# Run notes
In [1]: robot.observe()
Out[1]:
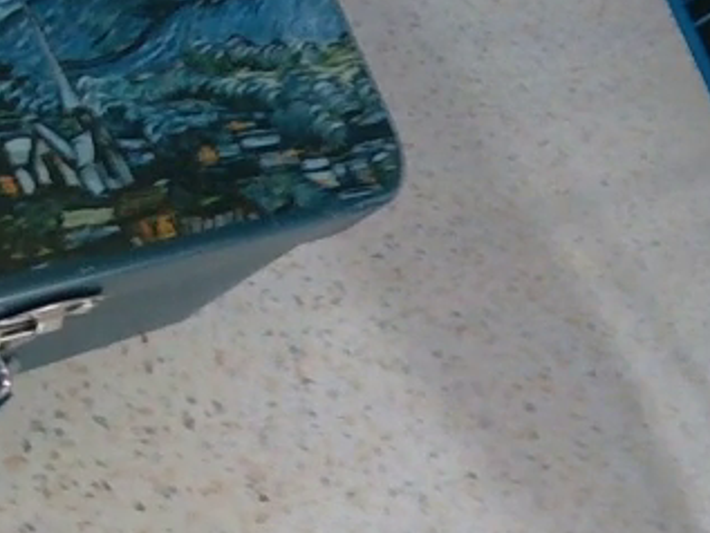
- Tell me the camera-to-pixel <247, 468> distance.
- 8.5 inches
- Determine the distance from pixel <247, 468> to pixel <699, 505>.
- 9.4 inches
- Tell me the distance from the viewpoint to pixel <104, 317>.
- 6.3 inches
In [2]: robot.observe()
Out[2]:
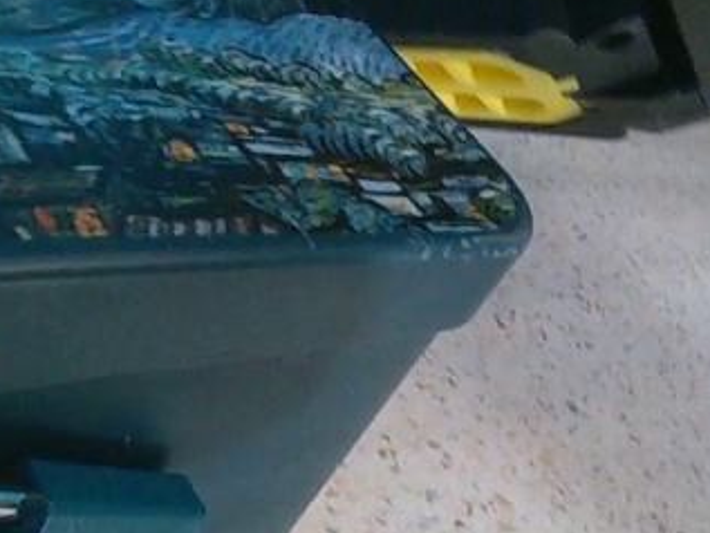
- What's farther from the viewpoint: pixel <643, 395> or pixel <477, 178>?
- Pixel <643, 395>
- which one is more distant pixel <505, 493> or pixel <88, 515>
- Pixel <505, 493>
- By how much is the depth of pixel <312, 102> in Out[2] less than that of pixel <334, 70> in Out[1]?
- 2.7 inches
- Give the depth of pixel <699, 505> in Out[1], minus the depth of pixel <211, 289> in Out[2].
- 11.4 inches
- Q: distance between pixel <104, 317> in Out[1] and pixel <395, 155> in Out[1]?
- 2.6 inches
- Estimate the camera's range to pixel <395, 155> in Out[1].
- 7.0 inches
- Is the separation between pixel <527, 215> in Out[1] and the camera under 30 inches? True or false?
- True
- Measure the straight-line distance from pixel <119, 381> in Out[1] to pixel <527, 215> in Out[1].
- 8.2 inches
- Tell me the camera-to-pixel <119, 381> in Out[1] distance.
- 7.9 inches
